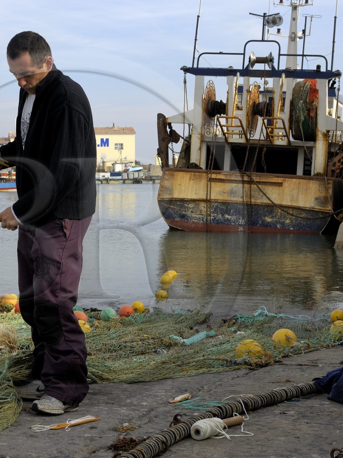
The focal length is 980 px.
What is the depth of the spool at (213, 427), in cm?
390.9
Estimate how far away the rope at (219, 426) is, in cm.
388.8
